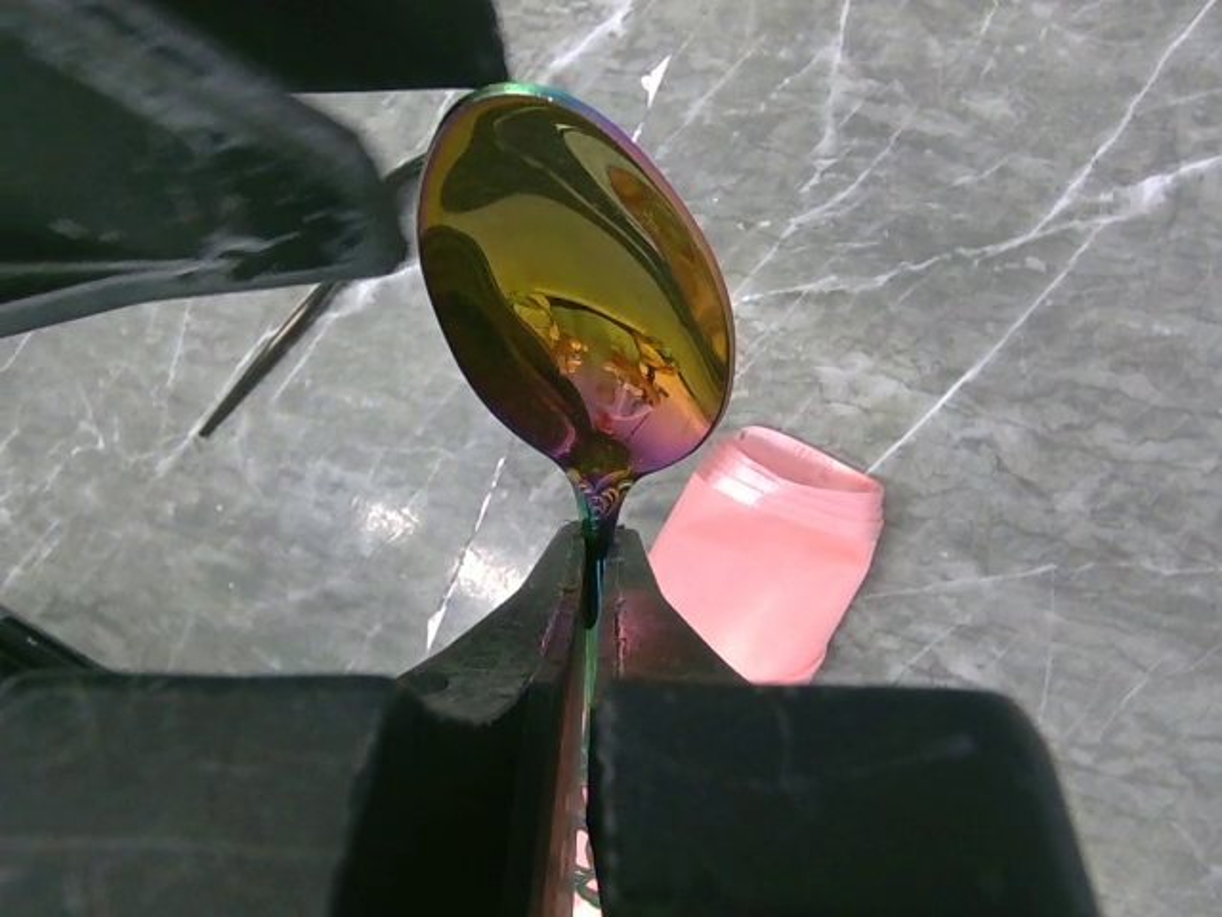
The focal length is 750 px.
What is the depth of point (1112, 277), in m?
0.326
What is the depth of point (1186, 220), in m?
0.320
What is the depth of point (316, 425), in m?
0.413
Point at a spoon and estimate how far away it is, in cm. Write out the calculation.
Pixel: (569, 272)
Opposite edges: (474, 389), (718, 269)
Size in the image = √((718 - 474)² + (389 - 269)²) = 272 px
True size ≈ 4.4 cm
Depth = focal length × true size / size in the image = 750 × 4.4 / 272 = 12.1 cm
